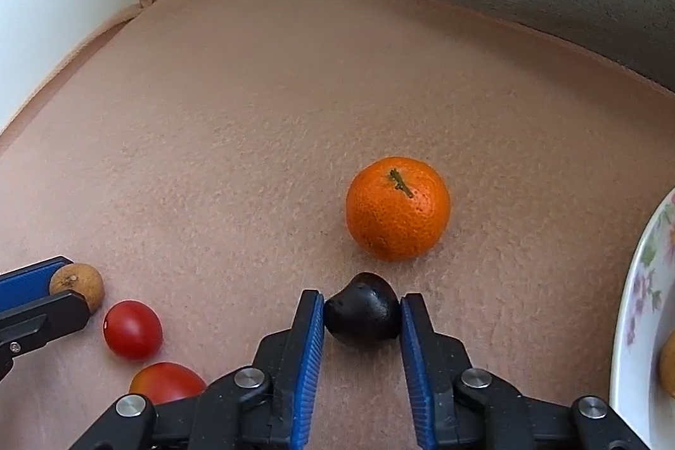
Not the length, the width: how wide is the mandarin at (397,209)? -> about 3.6 centimeters
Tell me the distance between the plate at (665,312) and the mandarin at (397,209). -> about 10.4 centimeters
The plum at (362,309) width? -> about 2.3 centimeters
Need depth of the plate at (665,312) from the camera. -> about 10.1 centimeters
